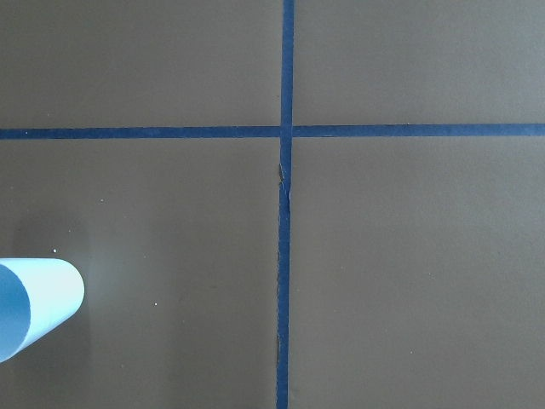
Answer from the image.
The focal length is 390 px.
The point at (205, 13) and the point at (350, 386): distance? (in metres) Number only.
0.353
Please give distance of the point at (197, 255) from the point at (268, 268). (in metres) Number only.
0.066
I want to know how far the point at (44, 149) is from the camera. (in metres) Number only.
0.369
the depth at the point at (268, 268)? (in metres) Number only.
0.347
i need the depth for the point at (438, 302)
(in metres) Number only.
0.332
